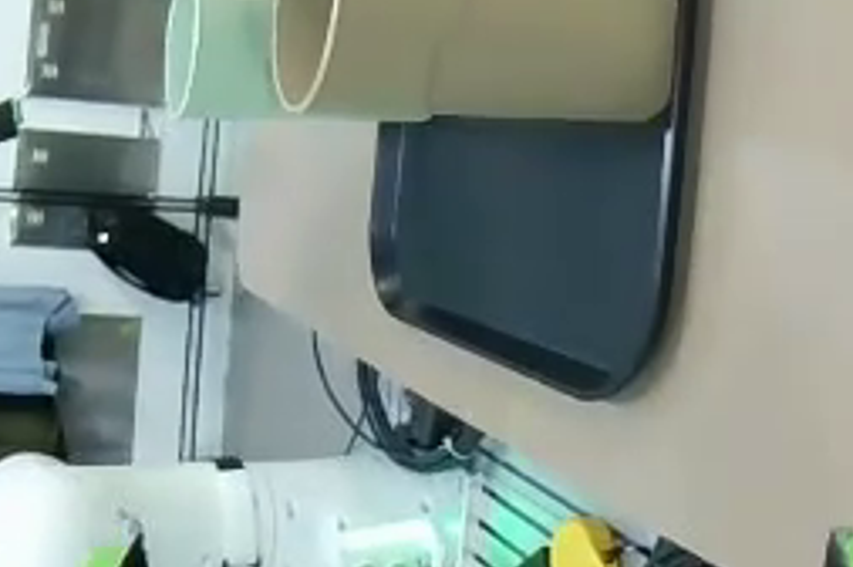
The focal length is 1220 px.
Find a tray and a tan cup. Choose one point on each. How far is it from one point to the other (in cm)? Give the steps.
Tray: pixel (520, 237), depth ≈ 63.4 cm
Tan cup: pixel (409, 18), depth ≈ 44.2 cm
Difference across the image ≈ 9.5 cm
Depth difference = 63.4 − 44.2 = 19.2 cm
Total distance = √(difference across the image² + depth difference²) = √(9.5² + 19.2²) = 21.4 cm
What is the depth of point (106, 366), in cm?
435.1
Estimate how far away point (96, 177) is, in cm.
425.1
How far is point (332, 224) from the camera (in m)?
0.923
